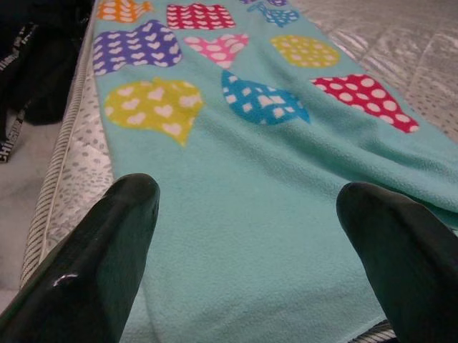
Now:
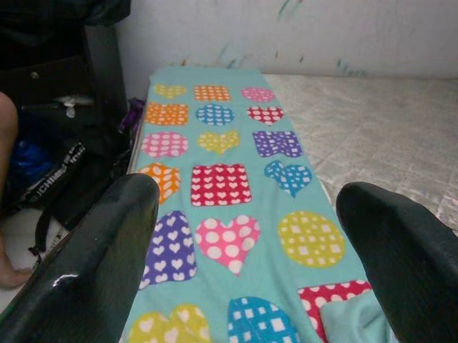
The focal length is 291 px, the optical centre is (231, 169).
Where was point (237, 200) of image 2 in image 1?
[219, 26]
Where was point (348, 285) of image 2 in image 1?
[346, 78]
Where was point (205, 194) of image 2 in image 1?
[184, 22]
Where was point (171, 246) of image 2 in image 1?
[149, 44]
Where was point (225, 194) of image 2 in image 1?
[205, 22]
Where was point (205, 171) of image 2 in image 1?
[181, 9]
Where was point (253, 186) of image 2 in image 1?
[236, 18]
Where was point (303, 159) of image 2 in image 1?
[288, 7]
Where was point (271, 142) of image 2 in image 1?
out of view
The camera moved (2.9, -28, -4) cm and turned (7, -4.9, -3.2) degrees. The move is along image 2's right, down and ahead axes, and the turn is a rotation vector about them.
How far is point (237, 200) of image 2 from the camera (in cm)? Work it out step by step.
In image 1: (219, 26)
Lens distortion: small
With the camera's turn undone = (219, 26) rotated by (-7, 4.9, 3.2) degrees = (251, 68)
Parallax in y = 68 - 200 = -132 px
Pixels from centre = 68 - 169 = -101 px
Depth = (focal length · move down - pixels from centre · move ahead) / parallax = (291 · (-28) - (-101) · (-4)) / (-132) = (-8148 - 404) / (-132) = -8552 / (-132) = 64.8 cm
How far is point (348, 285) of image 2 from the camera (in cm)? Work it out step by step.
In image 1: (346, 78)
Lens distortion: small
With the camera's turn undone = (346, 78) rotated by (-7, 4.9, 3.2) degrees = (376, 120)
Parallax in y = 120 - 285 = -165 px
Pixels from centre = 120 - 169 = -49 px
Depth = (focal length · move down - pixels from centre · move ahead) / parallax = (291 · (-28) - (-49) · (-4)) / (-165) = (-8148 - 196) / (-165) = -8344 / (-165) = 50.6 cm
